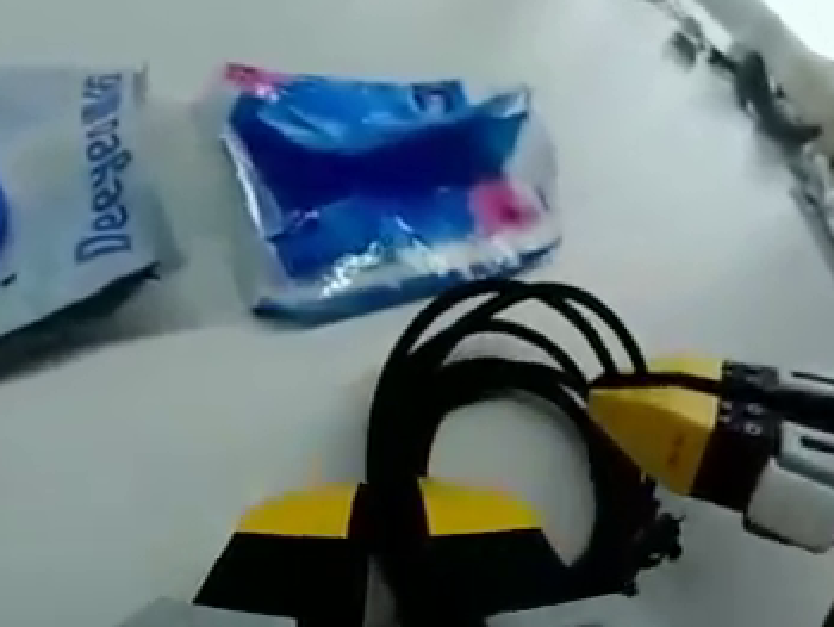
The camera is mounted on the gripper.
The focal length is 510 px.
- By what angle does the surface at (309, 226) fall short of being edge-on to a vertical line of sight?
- approximately 79 degrees
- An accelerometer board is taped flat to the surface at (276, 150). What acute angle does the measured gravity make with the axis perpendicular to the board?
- approximately 62 degrees
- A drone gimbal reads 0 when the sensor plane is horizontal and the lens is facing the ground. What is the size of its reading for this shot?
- approximately 38 degrees
